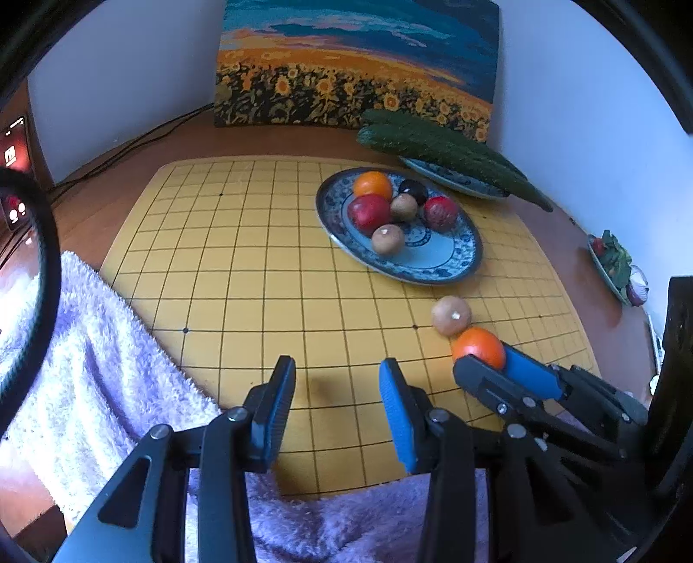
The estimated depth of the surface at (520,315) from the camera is 19 cm.
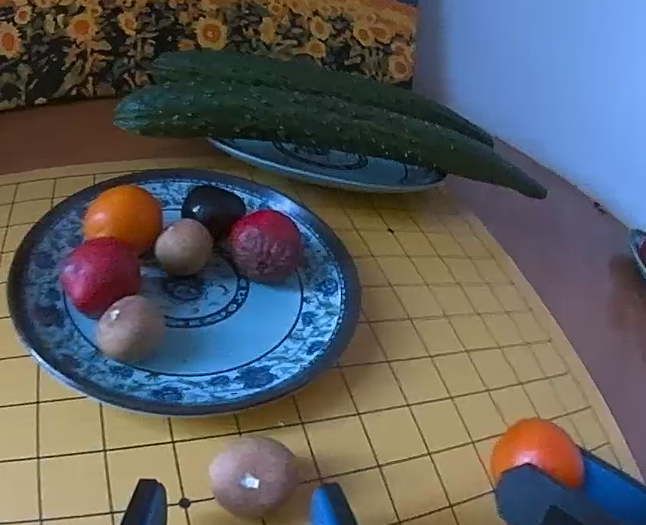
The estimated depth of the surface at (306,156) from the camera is 31 cm.
